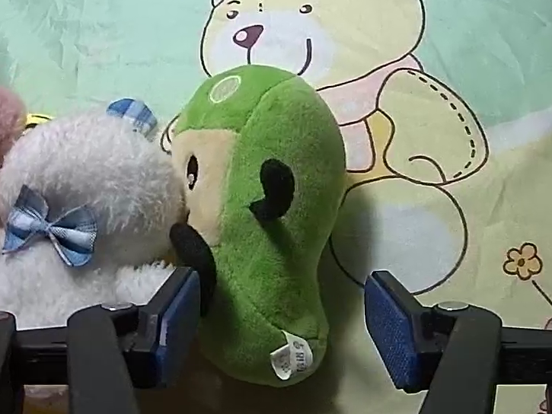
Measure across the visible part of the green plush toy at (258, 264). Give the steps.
Real size ≈ 12.8 cm
Opposite edges: (258, 65), (258, 382)
Size in pixels = 382 - 65 = 317 px
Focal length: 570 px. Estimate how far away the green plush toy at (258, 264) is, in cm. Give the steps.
Depth = focal length * real size / size in pixels = 570 * 12.8 / 317 = 23.0 cm
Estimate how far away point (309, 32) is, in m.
0.35
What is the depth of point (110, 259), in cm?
19.6
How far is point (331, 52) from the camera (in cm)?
33.7
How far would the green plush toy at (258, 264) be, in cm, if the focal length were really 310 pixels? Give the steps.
Depth = focal length * real size / size in pixels = 310 * 12.8 / 317 = 12.5 cm
